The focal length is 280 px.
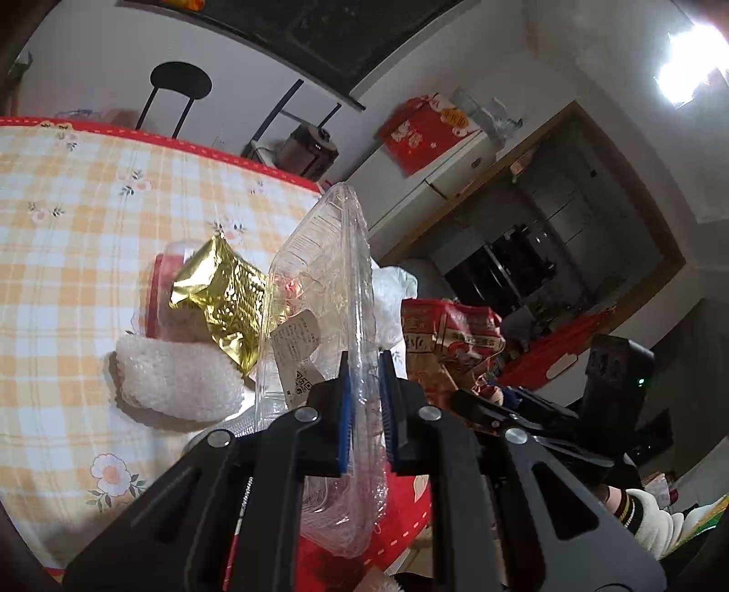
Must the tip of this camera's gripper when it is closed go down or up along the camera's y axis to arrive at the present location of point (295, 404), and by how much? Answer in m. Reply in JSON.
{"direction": "down", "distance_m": 0.026}

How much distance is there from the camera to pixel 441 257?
358.7cm

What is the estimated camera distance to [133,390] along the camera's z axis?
0.16 metres

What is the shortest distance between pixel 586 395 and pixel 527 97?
2299mm

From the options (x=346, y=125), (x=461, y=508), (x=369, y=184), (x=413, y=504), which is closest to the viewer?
(x=461, y=508)

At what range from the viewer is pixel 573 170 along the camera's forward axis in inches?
105.70

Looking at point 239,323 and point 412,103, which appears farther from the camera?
point 412,103

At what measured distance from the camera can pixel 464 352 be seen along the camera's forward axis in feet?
0.64

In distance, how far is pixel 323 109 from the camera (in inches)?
54.85

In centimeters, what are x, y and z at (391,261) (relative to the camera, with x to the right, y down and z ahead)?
(22.9, -26.4, 242.0)

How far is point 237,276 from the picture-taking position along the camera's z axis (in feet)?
0.87

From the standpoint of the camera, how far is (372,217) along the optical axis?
1.85 m

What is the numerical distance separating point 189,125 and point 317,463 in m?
1.52

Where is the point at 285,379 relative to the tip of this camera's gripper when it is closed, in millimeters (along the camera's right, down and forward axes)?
(-45, 15, 19)

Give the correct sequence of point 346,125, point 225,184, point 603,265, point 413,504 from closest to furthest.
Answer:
1. point 413,504
2. point 225,184
3. point 346,125
4. point 603,265

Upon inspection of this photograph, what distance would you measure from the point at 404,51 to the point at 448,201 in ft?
3.82

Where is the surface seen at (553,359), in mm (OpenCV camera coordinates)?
(1439, 522, 1746)

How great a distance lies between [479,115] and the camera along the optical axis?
1433mm

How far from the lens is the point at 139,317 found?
0.748ft

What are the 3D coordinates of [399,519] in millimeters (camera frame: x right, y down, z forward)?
(49, 322, 297)

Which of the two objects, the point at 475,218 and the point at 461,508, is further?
the point at 475,218

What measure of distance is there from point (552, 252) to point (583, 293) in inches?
28.45

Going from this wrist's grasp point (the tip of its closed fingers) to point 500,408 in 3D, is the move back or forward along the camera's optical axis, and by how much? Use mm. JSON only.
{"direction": "forward", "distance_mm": 36}

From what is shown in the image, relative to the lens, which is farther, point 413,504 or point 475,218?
point 475,218

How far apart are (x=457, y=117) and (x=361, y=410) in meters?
1.87

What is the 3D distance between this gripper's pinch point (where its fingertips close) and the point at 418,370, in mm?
92

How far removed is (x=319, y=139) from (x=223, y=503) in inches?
56.76
